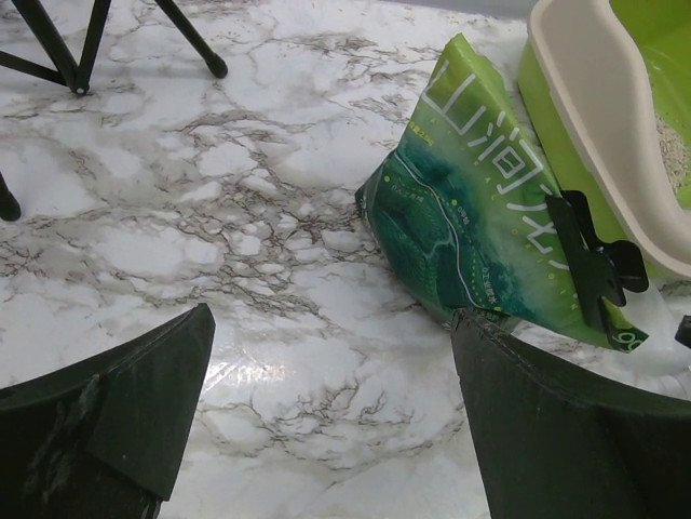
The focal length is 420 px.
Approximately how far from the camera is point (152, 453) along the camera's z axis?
0.344 feet

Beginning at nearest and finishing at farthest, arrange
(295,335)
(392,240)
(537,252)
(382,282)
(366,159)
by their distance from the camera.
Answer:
(537,252), (392,240), (295,335), (382,282), (366,159)

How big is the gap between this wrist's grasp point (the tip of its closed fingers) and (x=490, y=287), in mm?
184

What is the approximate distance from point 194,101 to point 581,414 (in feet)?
1.591

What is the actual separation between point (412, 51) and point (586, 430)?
55.1 cm

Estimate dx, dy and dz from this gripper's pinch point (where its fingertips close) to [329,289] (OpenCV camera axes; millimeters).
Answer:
(-12, 5, 261)

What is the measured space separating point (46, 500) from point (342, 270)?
352 mm

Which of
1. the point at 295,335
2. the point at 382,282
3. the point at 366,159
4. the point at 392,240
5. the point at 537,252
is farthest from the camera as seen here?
the point at 366,159

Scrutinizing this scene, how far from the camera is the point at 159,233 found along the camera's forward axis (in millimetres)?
403

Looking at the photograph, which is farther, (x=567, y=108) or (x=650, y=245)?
(x=567, y=108)

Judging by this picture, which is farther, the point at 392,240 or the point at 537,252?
the point at 392,240

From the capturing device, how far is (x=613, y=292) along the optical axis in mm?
242

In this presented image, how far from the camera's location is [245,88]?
473 mm

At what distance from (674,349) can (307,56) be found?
1.622ft

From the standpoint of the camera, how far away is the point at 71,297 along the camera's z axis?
372mm

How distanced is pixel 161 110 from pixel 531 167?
1.248ft

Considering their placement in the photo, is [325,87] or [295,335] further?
[325,87]

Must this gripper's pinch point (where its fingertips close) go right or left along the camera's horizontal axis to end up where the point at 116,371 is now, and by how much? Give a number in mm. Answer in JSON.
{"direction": "left", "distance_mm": 43}

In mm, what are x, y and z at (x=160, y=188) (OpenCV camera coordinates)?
(-187, -75, 418)

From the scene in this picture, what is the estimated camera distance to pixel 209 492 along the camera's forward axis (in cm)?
33.9

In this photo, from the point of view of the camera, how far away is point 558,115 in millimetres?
458

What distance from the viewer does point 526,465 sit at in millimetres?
89

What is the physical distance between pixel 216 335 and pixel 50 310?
144 mm

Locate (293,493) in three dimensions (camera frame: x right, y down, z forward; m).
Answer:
(-0.046, 0.189, 0.347)

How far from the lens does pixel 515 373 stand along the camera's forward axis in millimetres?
94

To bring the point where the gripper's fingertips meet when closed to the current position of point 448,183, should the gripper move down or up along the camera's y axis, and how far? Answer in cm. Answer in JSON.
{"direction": "up", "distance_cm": 7.9}

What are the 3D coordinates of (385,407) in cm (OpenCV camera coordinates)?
(3.4, 12.8, 38.1)
